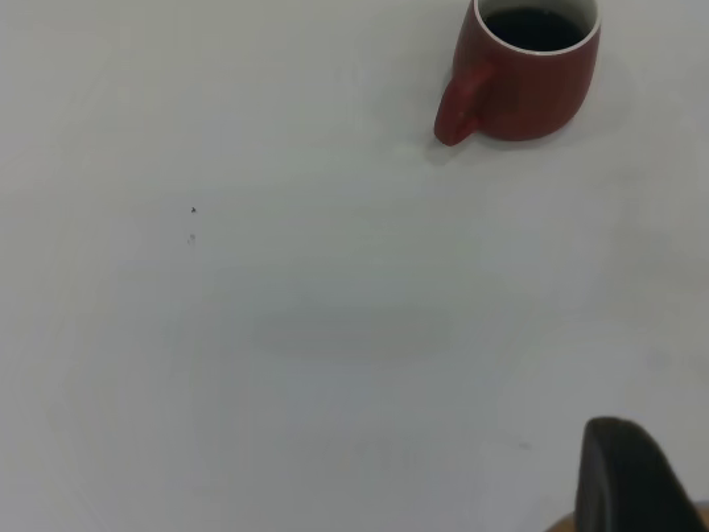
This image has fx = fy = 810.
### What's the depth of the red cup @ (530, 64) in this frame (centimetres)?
approximately 49.9 centimetres

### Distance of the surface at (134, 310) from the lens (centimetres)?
approximately 52.4 centimetres

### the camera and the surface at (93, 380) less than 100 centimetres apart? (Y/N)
Y

